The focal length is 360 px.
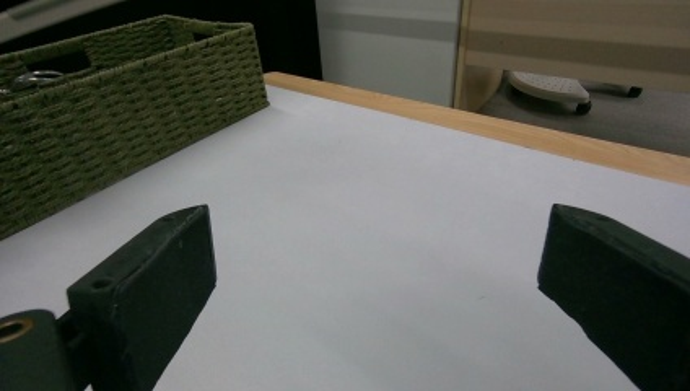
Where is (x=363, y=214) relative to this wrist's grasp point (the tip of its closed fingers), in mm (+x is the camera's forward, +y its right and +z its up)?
(228, 10, -12)

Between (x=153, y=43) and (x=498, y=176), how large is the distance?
62.2 cm

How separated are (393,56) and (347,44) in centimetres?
25.8

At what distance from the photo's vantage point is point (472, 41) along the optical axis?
1.407 meters

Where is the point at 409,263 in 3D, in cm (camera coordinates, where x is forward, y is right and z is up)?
(28.8, 5.3, -5.5)

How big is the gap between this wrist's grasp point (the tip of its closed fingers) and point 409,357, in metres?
0.153

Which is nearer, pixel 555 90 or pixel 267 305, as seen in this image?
pixel 267 305

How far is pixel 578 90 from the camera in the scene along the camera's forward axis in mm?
1661

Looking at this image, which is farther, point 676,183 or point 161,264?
point 676,183

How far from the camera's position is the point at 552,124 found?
1637mm

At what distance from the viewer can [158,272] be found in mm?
67

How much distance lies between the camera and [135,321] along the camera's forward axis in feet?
0.202

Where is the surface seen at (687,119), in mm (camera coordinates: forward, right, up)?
(1560, 1520, 334)

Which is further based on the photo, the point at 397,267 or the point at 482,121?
the point at 482,121

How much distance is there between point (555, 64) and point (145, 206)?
141.2 cm

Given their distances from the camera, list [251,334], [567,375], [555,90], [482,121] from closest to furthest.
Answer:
1. [567,375]
2. [251,334]
3. [482,121]
4. [555,90]

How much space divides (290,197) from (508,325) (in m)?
0.230

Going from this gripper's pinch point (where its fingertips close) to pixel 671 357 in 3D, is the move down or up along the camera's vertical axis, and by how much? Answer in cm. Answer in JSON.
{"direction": "down", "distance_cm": 2.3}

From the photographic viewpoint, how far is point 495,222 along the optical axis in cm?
31.4

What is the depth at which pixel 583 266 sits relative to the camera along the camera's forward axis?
0.079 metres

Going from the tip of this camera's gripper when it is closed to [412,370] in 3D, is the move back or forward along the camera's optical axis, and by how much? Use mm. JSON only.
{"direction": "forward", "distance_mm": 107}

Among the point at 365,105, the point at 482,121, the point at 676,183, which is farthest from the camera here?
the point at 365,105

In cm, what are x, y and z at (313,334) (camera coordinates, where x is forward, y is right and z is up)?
(24.5, -2.2, -9.7)

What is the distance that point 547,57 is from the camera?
1278mm

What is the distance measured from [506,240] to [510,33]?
129.2cm

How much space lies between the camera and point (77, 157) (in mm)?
384

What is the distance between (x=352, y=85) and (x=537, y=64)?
2.866 ft
